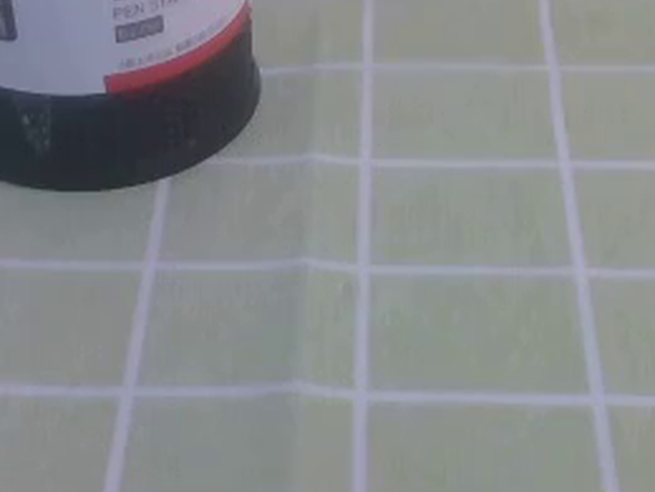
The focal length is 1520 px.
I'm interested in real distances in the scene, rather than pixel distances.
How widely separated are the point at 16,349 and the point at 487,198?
0.371 ft

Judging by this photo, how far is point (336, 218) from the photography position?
348 mm

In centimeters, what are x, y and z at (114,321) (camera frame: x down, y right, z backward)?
(1.6, -4.5, -32.2)

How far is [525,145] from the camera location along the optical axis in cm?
36.8

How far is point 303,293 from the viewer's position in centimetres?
32.8

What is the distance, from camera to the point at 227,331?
0.32m

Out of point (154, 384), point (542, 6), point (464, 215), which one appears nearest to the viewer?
point (154, 384)

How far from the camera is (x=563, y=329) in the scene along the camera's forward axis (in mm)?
319

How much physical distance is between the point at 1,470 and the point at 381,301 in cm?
8.8

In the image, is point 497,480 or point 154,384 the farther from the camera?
point 154,384

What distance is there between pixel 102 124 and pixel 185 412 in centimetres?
7.9

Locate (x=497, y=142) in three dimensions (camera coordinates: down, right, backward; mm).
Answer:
(-25, 41, -369)

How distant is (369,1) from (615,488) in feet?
0.59

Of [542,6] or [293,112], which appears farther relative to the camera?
[542,6]

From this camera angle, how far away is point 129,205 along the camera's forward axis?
0.35 m

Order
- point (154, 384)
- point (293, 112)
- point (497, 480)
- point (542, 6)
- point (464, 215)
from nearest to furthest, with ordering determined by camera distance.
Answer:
point (497, 480)
point (154, 384)
point (464, 215)
point (293, 112)
point (542, 6)

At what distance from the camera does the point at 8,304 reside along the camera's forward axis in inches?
12.87

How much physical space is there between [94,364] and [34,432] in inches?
0.85

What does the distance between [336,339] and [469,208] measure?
2.11 inches

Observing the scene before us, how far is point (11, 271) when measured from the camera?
13.19 inches

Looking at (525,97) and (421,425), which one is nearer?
(421,425)

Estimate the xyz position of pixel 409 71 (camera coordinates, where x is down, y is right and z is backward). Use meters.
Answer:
(-0.044, 0.021, -0.392)

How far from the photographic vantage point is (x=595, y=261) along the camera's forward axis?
0.34 metres
